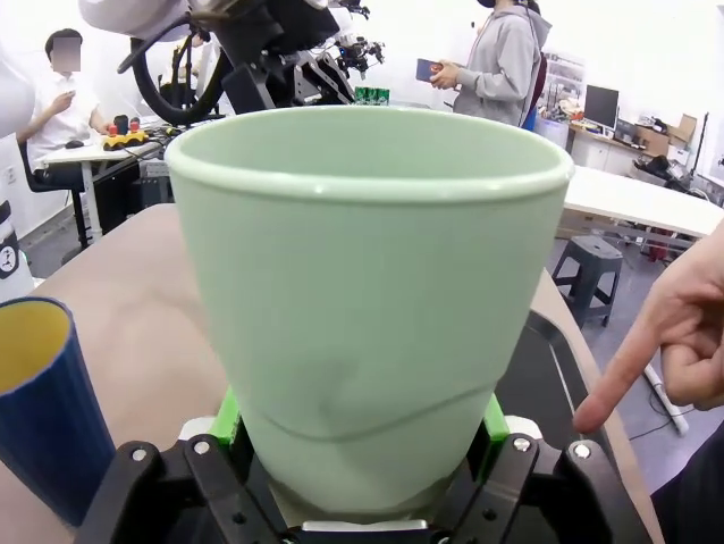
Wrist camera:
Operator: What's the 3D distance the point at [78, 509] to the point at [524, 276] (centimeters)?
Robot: Straight line: 23.3 cm.
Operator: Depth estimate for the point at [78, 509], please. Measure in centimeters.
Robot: About 15.3 cm.
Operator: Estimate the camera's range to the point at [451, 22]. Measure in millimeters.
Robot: 3019 mm from the camera.
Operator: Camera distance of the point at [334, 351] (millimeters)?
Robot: It's 64 mm away.
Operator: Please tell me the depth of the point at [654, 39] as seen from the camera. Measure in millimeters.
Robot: Its depth is about 3063 mm.
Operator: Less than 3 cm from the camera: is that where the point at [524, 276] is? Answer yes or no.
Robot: No
